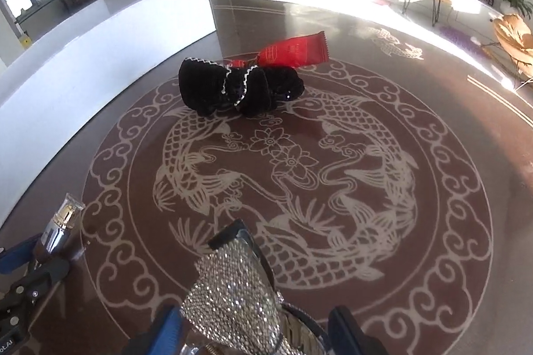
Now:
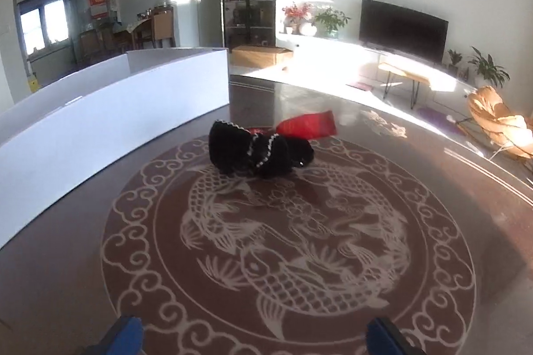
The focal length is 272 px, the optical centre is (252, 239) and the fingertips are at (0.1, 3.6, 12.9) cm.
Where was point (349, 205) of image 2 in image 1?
[347, 144]
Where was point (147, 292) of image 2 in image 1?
[122, 265]
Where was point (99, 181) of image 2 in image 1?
[79, 142]
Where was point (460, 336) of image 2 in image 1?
[464, 320]
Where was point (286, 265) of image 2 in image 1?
[264, 226]
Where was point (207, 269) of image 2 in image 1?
[179, 234]
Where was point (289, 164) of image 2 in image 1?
[273, 99]
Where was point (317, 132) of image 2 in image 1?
[304, 60]
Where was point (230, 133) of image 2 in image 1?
[201, 70]
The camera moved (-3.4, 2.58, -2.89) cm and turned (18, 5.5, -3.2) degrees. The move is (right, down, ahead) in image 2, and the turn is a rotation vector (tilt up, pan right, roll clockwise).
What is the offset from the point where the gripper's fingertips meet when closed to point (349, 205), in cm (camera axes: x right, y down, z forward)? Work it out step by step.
Same point in image 1: (347, 144)
Lens distortion: too large to triangulate
Depth ≈ 23.7 cm
Right of the camera ≈ 9.0 cm
Down from the camera ≈ -3.2 cm
From the fingertips = (right, down, depth) − fingertips = (9.0, -3.2, 23.7) − (0.1, 3.6, 12.9) = (8.9, -6.8, 10.8) cm
Between the fingers? no
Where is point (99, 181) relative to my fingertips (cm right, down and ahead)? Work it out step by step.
Same point in image 1: (79, 142)
Lens distortion: too large to triangulate
Depth ≈ 27.3 cm
Right of the camera ≈ -17.6 cm
Down from the camera ≈ -6.7 cm
From the fingertips = (right, down, depth) − fingertips = (-17.6, -6.7, 27.3) − (0.1, 3.6, 12.9) = (-17.7, -10.3, 14.4) cm
Between the fingers? no
